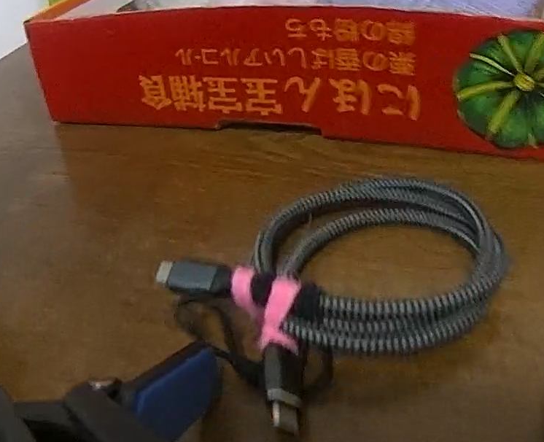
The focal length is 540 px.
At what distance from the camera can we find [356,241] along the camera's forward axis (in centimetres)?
20.7

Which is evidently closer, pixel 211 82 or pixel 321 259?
pixel 321 259

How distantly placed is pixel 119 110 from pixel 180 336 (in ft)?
0.580

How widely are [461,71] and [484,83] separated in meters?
0.011

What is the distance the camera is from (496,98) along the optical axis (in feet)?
0.724

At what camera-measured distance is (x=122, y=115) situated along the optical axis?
312 mm

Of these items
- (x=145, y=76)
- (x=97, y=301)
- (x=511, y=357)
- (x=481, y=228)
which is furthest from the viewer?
(x=145, y=76)

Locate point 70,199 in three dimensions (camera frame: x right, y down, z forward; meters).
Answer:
(-0.103, -0.011, 0.263)

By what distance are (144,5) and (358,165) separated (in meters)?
0.253

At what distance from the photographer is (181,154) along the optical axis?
0.914ft

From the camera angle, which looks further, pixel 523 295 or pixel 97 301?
pixel 97 301

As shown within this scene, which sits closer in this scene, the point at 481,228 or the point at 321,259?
the point at 481,228

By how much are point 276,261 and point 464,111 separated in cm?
11.2

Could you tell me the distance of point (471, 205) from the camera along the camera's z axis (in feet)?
0.617

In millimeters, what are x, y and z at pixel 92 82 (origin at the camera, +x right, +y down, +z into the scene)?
(-109, -80, 304)

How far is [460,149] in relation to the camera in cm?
24.6

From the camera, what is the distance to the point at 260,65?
0.839ft

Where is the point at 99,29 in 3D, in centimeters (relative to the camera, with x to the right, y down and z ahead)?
(-9.9, -10.3, 27.7)

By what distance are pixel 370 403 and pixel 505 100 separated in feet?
0.487

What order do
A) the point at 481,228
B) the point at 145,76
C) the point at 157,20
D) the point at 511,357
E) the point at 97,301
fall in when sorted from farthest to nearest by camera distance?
1. the point at 145,76
2. the point at 157,20
3. the point at 97,301
4. the point at 481,228
5. the point at 511,357

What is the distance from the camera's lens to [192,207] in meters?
0.239

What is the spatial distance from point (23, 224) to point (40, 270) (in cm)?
4.3

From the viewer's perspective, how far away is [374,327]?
0.153 m
